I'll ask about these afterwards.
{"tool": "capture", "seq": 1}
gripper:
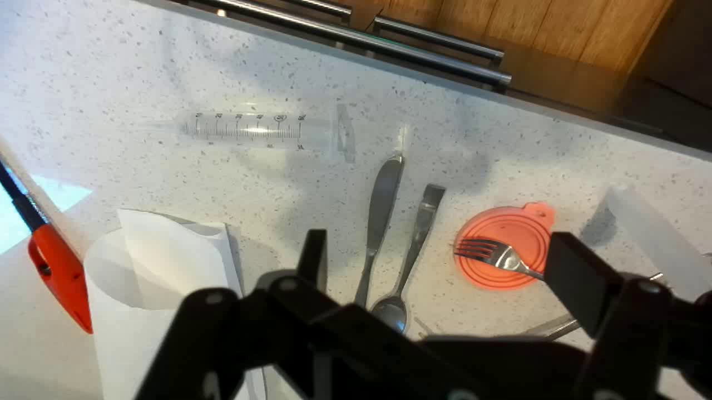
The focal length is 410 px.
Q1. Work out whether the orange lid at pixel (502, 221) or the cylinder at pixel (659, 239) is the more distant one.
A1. the orange lid

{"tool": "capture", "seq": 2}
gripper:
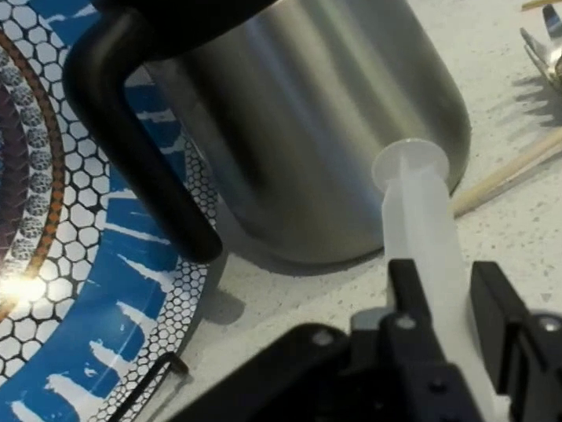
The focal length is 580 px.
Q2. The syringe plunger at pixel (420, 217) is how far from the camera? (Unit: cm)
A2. 18.8 centimeters

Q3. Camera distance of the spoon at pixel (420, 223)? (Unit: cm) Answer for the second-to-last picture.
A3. 38.7 centimeters

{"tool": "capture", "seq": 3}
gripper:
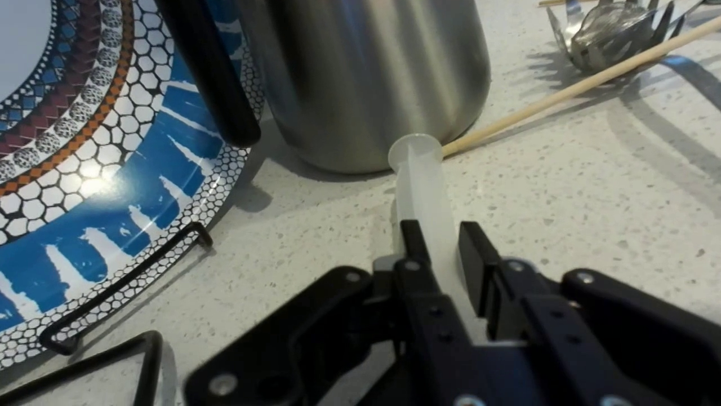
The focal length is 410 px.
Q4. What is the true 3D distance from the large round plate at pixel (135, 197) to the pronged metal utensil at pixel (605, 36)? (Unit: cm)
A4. 30.1 centimeters

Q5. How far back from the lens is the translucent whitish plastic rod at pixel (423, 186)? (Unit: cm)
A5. 19.4 centimeters

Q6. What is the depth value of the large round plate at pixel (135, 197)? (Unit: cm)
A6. 26.4 centimeters

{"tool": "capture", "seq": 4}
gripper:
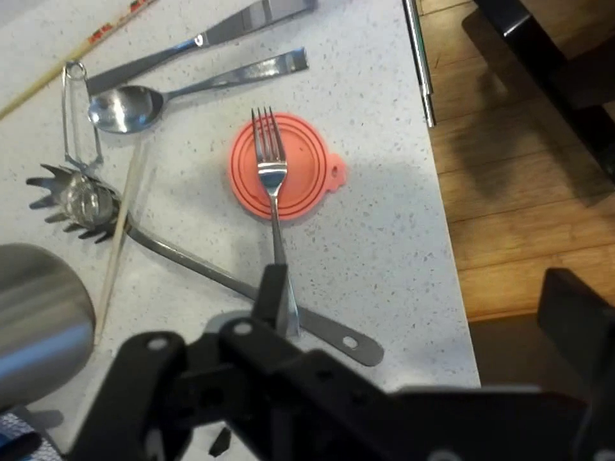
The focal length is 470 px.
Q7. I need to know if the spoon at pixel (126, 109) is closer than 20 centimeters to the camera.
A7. no

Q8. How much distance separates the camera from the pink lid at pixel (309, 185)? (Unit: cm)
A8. 40.6 centimeters

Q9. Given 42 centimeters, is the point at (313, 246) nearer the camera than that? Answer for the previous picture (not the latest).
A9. yes

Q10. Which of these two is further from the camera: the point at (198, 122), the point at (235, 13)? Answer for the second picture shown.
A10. the point at (198, 122)

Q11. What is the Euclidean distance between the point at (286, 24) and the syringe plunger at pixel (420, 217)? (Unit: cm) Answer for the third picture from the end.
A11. 11.4 centimeters

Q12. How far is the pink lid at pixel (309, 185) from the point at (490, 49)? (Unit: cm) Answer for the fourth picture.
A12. 98.1 centimeters

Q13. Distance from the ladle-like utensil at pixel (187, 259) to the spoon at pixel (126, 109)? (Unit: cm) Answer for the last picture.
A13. 14.4 centimeters

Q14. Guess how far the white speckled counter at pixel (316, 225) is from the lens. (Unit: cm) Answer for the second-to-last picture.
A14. 25.0 centimeters

